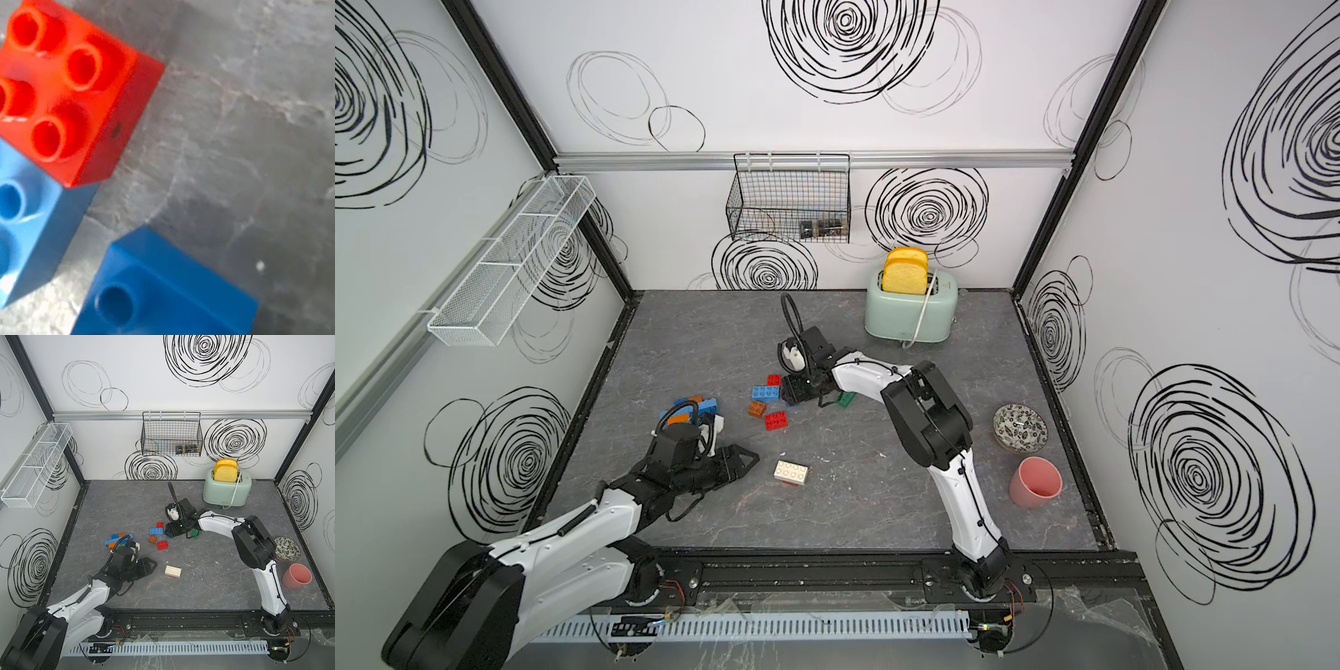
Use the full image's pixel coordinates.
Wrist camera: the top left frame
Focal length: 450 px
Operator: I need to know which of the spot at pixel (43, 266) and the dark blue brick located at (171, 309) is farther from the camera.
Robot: The spot at pixel (43, 266)
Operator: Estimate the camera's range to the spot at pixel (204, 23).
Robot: Approximately 0.105 meters
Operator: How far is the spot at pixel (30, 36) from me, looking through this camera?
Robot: Approximately 0.098 meters
